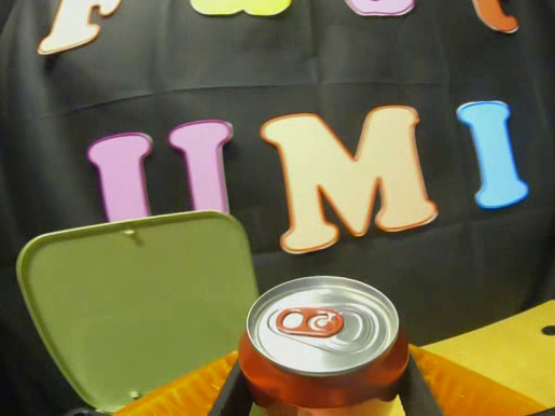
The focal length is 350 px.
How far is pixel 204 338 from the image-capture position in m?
0.259

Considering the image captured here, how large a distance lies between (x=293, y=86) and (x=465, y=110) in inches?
15.75

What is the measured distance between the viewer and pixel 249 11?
637mm

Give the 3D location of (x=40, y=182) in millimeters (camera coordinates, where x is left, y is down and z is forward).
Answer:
(518, -56, 618)

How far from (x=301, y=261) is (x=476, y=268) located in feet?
1.395

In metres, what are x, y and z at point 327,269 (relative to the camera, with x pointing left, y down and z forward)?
(-0.097, 0.142, 0.677)

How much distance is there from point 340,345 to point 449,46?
2.785 feet

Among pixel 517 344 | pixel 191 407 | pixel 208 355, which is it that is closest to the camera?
pixel 191 407

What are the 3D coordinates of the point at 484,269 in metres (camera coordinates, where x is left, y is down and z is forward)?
(-0.490, 0.175, 0.708)

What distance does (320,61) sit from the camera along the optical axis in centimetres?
65.5

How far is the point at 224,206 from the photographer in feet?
2.109

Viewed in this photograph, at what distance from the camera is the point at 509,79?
27.07 inches

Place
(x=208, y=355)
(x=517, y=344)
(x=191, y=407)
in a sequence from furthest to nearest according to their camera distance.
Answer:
(x=517, y=344), (x=208, y=355), (x=191, y=407)

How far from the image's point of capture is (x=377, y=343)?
0.104 meters

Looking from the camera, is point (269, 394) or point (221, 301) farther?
point (221, 301)

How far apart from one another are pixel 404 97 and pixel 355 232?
0.347 metres

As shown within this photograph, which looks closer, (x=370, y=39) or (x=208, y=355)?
(x=208, y=355)

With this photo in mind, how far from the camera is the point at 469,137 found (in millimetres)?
686

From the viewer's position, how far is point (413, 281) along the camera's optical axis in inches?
27.41

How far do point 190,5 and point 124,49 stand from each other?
0.178 meters

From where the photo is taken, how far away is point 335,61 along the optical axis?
0.657 metres

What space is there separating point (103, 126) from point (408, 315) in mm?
797

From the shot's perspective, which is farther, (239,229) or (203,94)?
(203,94)
